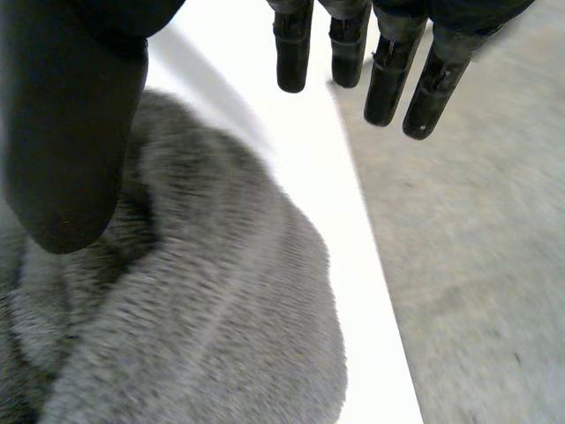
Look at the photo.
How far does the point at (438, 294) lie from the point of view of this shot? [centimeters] Approx. 62.6 cm.
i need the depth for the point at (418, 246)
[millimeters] Approx. 672 mm.
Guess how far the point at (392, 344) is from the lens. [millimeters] Approx. 587 mm.
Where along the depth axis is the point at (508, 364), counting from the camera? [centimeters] Approx. 53.9 cm.
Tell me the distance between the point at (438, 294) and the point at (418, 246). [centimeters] Approx. 9.6 cm.
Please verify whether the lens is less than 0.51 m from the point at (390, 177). No.
